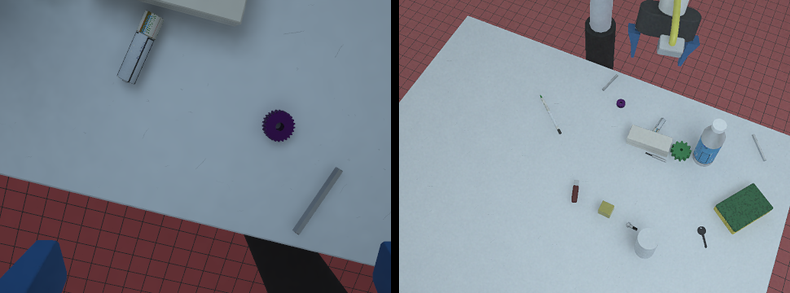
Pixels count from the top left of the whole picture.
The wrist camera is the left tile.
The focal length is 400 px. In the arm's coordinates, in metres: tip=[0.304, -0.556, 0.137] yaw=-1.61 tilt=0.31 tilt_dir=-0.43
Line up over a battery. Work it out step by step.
Battery: pixel (140, 47)
Going straight down, the gripper lands at: (189, 138)
Offset right in the picture ~ -0.034 m
Offset up in the picture ~ 0.069 m
Picture right, in the arm's axes = (cos(yaw), sin(yaw)) = (cos(-1.61), sin(-1.61)) = (-0.039, -0.999)
Picture up, in the arm's axes = (-sin(yaw), cos(yaw)) = (0.999, -0.039)
Move = offset right * picture right + offset up * picture up = -0.034 * (-0.039, -0.999) + 0.069 * (0.999, -0.039) = (0.070, 0.031) m
Goal = tip + move = (0.304, -0.556) + (0.070, 0.031) = (0.374, -0.525) m
Length of the move = sqrt(0.070**2 + 0.031**2) = 0.077 m
Lined up to begin with (within 0.02 m)? 0.077 >= 0.02, so no
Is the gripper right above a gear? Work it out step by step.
Gear: pixel (283, 128)
Going straight down, the gripper lands at: (189, 138)
Offset right in the picture ~ 0.071 m
Offset up in the picture ~ 0.009 m
Picture right, in the arm's axes = (cos(yaw), sin(yaw)) = (cos(-1.61), sin(-1.61)) = (-0.039, -0.999)
Picture up, in the arm's axes = (-sin(yaw), cos(yaw)) = (0.999, -0.039)
Move = offset right * picture right + offset up * picture up = 0.071 * (-0.039, -0.999) + 0.009 * (0.999, -0.039) = (0.006, -0.071) m
Goal = tip + move = (0.304, -0.556) + (0.006, -0.071) = (0.310, -0.627) m
Length of the move = sqrt(0.006**2 + (-0.071)**2) = 0.071 m
Lined up (within 0.02 m)? 0.071 >= 0.02, so no
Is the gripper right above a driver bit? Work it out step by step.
Driver bit: pixel (318, 200)
Going straight down, the gripper lands at: (189, 138)
Offset right in the picture ~ 0.103 m
Offset up in the picture ~ -0.052 m
Picture right, in the arm's axes = (cos(yaw), sin(yaw)) = (cos(-1.61), sin(-1.61)) = (-0.039, -0.999)
Picture up, in the arm's axes = (-sin(yaw), cos(yaw)) = (0.999, -0.039)
Move = offset right * picture right + offset up * picture up = 0.103 * (-0.039, -0.999) + (-0.052) * (0.999, -0.039) = (-0.056, -0.101) m
Goal = tip + move = (0.304, -0.556) + (-0.056, -0.101) = (0.248, -0.657) m
Length of the move = sqrt((-0.056)**2 + (-0.101)**2) = 0.115 m
Lined up (within 0.02 m)? 0.115 >= 0.02, so no
